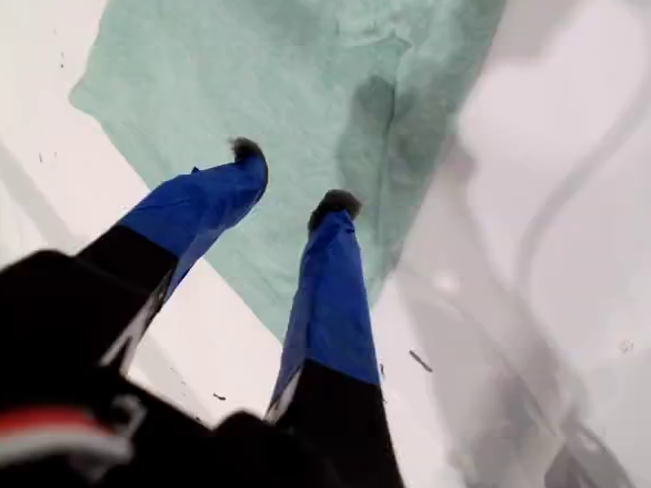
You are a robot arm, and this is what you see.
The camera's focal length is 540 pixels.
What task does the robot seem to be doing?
Handling or folding fabric
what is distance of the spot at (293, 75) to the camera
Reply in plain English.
Approximately 314 mm.
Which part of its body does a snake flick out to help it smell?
A snake flicks out its tongue to pick up scents.
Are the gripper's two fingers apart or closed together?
The two fingers are apart, with a gap between their tips.
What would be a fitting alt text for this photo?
A robot gripper with blue-wrapped fingers hovers over a pale green cloth on a white surface.
